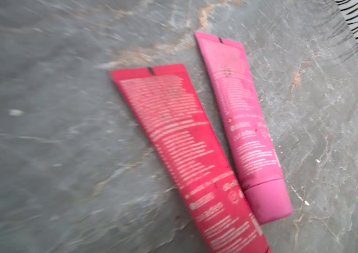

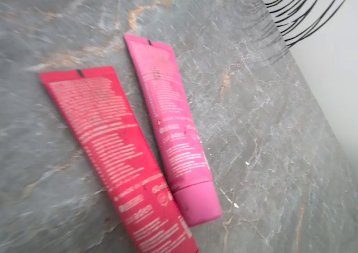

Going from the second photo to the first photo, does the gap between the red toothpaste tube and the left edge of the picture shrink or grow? Grow
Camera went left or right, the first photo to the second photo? Right
